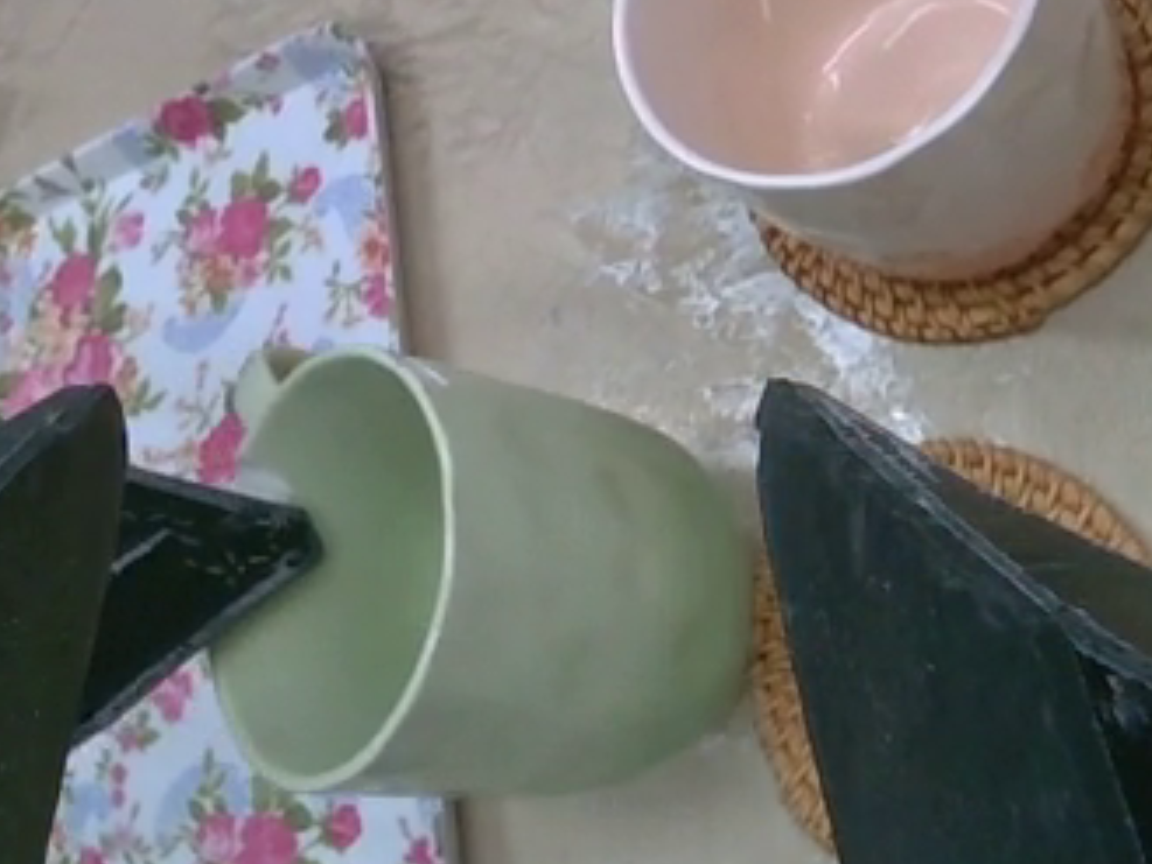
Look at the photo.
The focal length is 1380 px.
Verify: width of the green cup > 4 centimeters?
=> Yes
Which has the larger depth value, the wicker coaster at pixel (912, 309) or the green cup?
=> The wicker coaster
